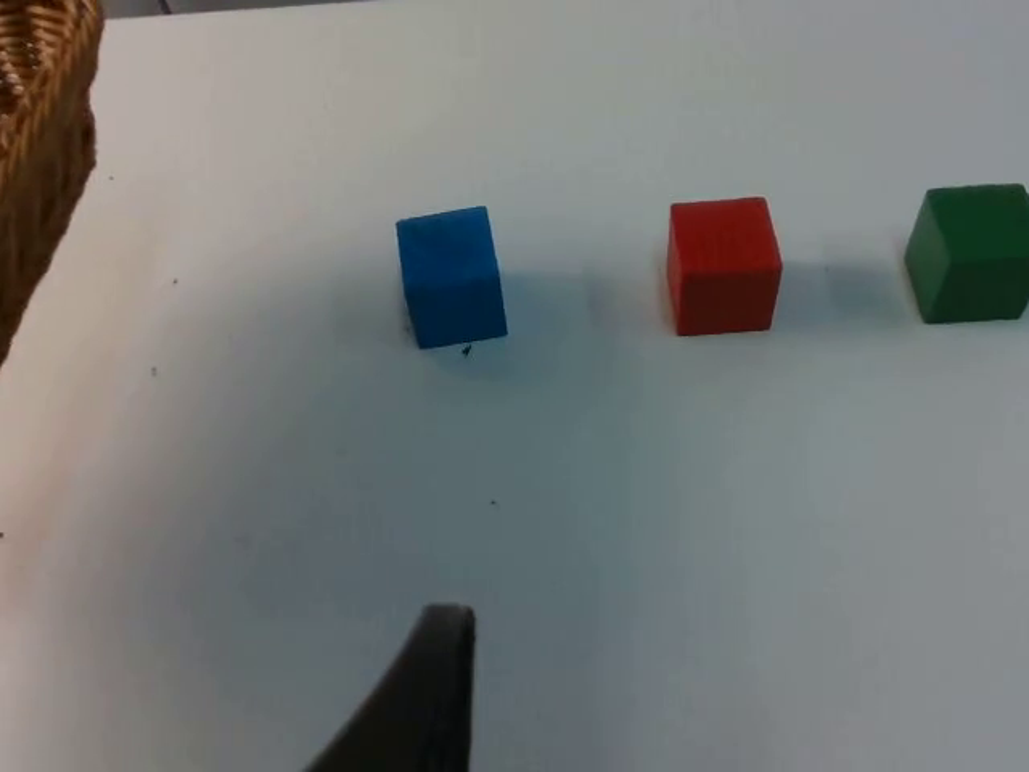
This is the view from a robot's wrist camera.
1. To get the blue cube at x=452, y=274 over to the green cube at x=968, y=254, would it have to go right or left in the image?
Right.
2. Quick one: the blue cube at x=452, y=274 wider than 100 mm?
No.
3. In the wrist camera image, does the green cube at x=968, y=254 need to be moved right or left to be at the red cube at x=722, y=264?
Left.
